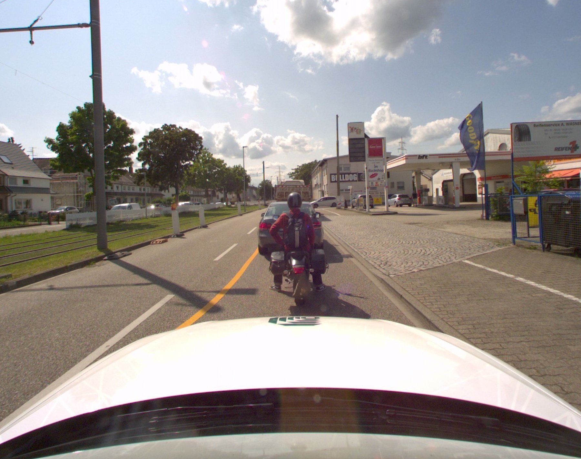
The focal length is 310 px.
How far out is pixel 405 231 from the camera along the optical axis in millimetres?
12290

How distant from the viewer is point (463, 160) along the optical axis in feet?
91.2

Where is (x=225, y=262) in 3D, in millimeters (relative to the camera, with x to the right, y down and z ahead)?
(-1584, 782, 7748)

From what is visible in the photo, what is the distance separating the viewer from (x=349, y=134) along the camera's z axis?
2475 cm

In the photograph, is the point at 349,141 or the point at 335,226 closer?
the point at 335,226

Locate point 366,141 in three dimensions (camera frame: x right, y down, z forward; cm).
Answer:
(621, -714, 2497)

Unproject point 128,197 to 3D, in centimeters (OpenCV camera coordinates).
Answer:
(-3305, -652, 6324)

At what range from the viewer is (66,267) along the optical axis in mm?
7899

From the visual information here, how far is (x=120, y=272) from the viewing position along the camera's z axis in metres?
7.24

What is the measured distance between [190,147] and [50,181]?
22645 mm

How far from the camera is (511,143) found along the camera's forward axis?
26.4 feet

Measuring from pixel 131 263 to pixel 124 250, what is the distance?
2.41 m

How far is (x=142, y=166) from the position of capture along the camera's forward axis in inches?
1597

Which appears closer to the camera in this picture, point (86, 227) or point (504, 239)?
point (504, 239)

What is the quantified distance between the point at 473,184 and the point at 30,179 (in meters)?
57.8

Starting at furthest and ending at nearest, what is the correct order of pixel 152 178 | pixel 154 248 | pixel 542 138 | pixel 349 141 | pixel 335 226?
pixel 152 178 → pixel 349 141 → pixel 335 226 → pixel 154 248 → pixel 542 138

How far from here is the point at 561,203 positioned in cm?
679

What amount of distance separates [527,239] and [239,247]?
8.83m

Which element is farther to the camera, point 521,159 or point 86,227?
point 86,227

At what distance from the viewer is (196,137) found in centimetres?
4005

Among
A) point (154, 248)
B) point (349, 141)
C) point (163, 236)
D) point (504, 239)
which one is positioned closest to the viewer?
point (504, 239)

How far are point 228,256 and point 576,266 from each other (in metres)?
7.44

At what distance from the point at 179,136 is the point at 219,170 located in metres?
18.6
